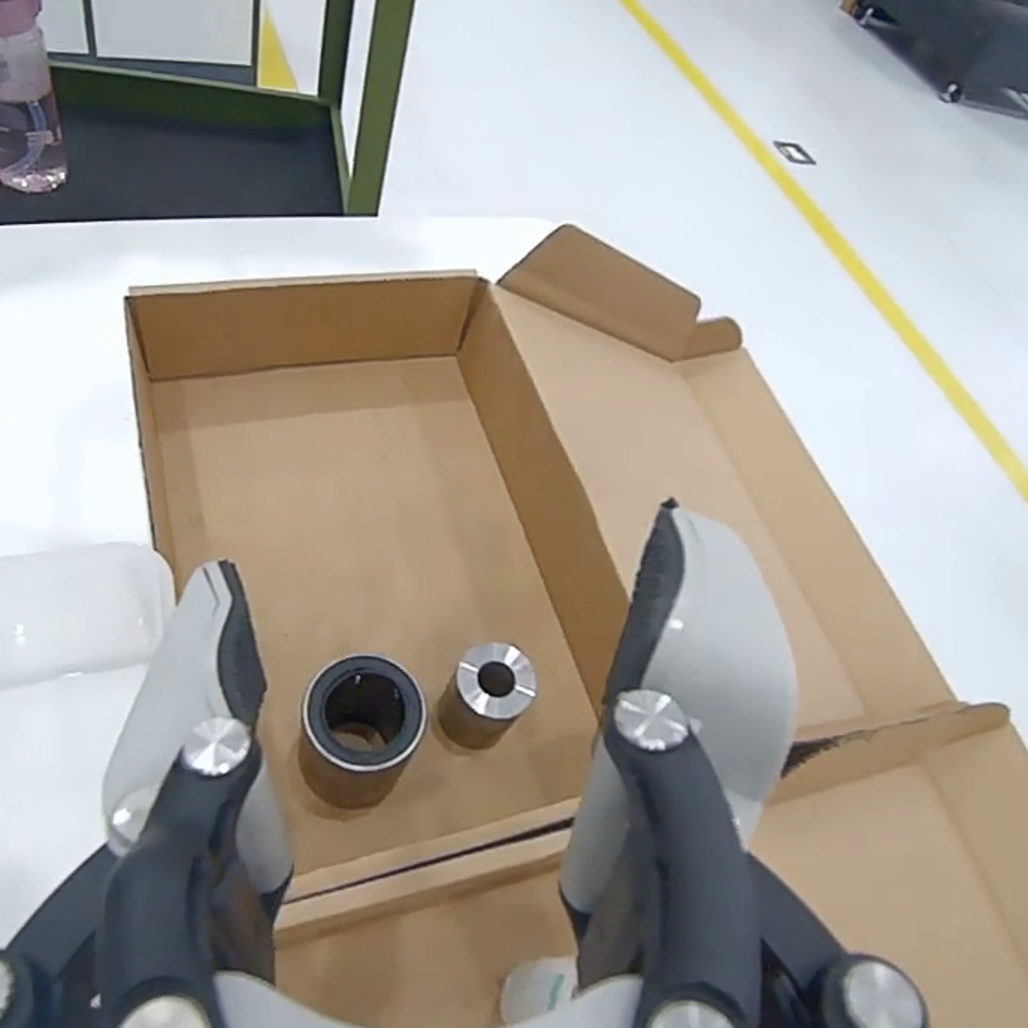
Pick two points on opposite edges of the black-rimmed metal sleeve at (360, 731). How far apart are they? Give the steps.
Physical span ~ 4.9 cm
Opposite edges: (302, 729), (423, 734)
Span in the image = sqrt((423 - 302)**2 + (734 - 729)**2) = 121 px
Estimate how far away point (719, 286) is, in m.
1.67
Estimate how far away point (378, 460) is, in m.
0.44
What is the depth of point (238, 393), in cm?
44.8
